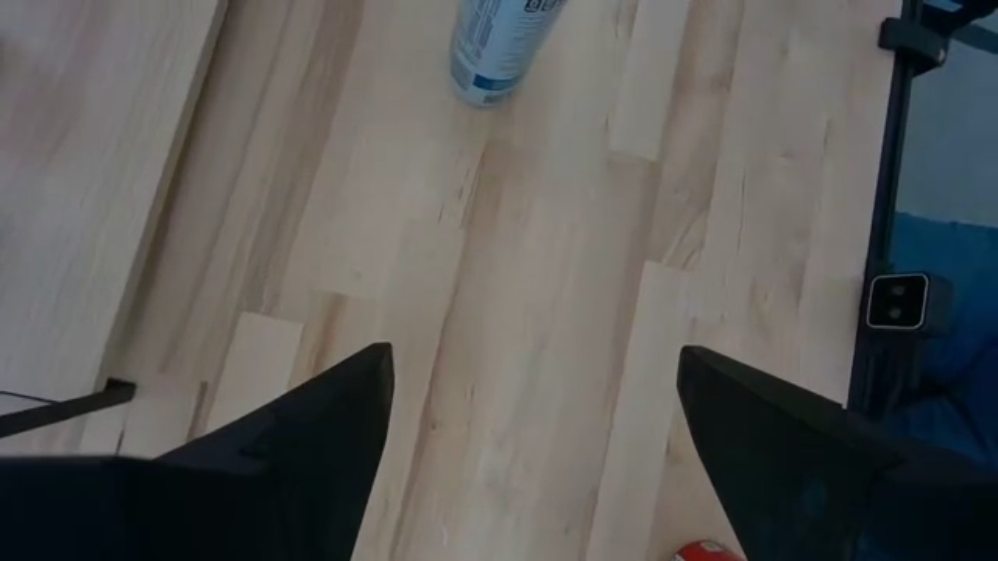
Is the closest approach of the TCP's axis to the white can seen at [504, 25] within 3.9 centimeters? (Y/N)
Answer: N
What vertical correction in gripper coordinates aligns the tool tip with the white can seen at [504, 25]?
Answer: up: 4 inches
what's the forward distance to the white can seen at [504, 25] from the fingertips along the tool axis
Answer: about 8 inches
